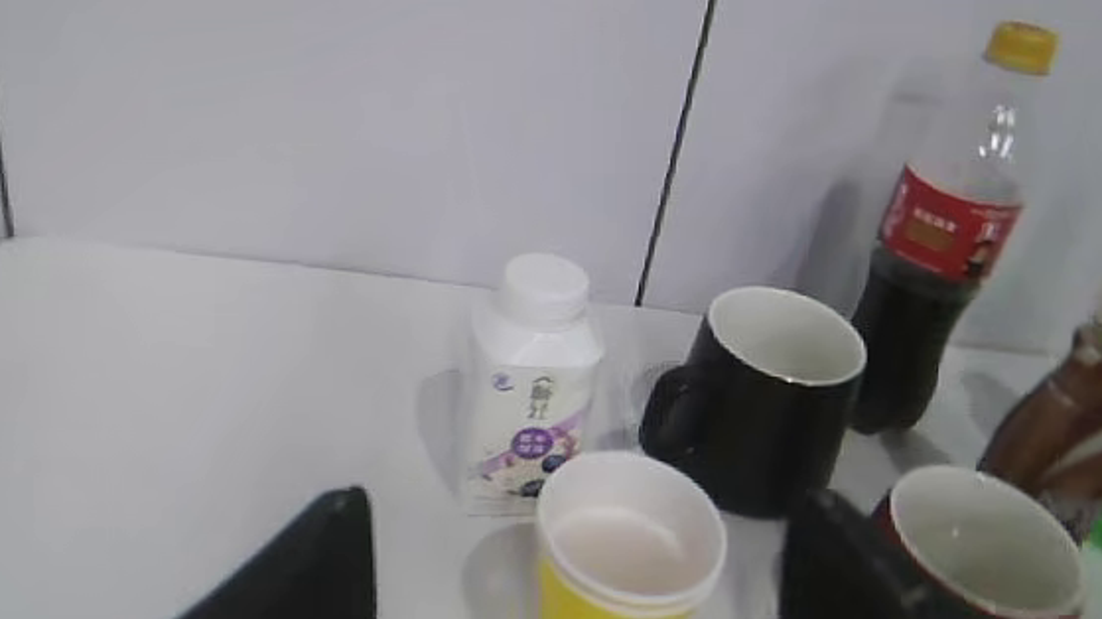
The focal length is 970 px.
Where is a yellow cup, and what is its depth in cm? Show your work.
Location: (623, 600)
Endpoints: (539, 584), (716, 584)
Size in pixels = 716 - 539 = 177 px
Physical size ≈ 6.5 cm
Distance = focal length · physical size / size in pixels = 970 · 6.5 / 177 = 35.6 cm
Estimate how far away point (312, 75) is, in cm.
56.0
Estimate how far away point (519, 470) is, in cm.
45.1
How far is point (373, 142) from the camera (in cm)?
58.3
